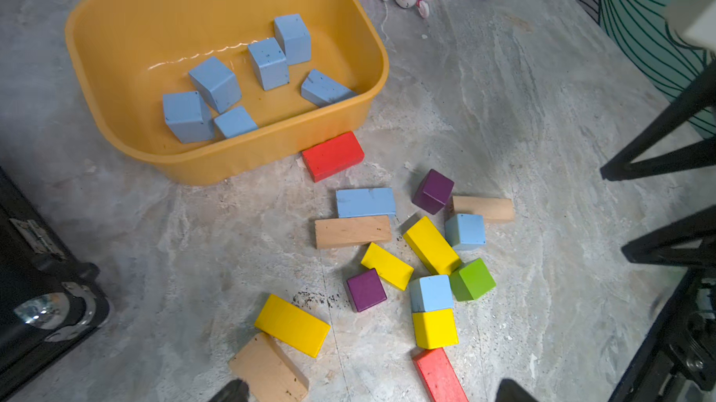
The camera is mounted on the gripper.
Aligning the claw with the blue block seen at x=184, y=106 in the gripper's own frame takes 17.0 centimeters left and 8.1 centimeters up.
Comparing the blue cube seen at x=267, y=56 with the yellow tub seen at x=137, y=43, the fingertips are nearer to the blue cube.
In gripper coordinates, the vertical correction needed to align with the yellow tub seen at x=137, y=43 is 13.1 centimeters up.
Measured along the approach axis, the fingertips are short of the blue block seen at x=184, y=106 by 20.2 centimeters.
